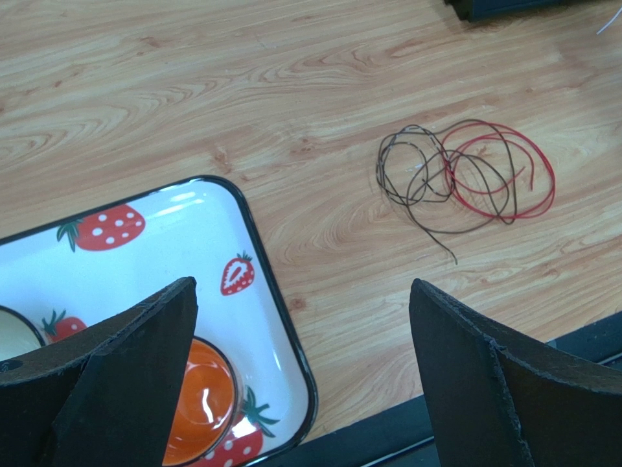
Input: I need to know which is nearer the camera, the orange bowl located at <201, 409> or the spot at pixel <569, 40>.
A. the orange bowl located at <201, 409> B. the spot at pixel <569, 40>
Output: A
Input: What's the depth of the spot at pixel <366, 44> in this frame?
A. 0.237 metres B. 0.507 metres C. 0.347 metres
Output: B
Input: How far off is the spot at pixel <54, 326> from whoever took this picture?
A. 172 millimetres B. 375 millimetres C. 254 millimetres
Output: B
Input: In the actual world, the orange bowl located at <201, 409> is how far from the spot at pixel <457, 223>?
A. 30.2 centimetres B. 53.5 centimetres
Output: A
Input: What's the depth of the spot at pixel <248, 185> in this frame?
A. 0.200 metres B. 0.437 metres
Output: B
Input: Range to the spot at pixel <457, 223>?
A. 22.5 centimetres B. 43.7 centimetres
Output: B
